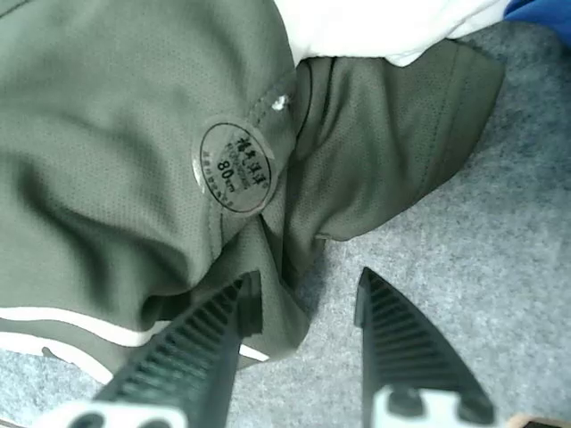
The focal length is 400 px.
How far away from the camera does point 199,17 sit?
12.2 centimetres

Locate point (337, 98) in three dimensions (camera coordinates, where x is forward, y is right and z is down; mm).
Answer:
(157, 21, -45)

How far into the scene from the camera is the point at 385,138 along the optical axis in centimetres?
15.7

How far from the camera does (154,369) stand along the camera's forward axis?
3.47 inches

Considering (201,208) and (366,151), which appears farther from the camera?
(366,151)

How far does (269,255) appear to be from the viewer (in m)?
0.155

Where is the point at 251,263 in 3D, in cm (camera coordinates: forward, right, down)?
(15.4, -1.3, 1.9)

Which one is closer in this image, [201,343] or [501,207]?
[201,343]

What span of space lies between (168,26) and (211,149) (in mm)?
38

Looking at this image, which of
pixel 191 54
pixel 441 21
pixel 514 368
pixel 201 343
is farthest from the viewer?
pixel 514 368

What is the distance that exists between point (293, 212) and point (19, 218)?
0.312 feet

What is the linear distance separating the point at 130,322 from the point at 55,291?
2.4 cm

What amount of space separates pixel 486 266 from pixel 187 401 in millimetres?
142

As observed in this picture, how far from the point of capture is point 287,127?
134mm

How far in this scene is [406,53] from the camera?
0.156m

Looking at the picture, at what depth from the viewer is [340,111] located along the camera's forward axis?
0.526ft

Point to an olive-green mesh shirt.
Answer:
(108, 134)

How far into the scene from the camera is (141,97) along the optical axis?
0.123 m
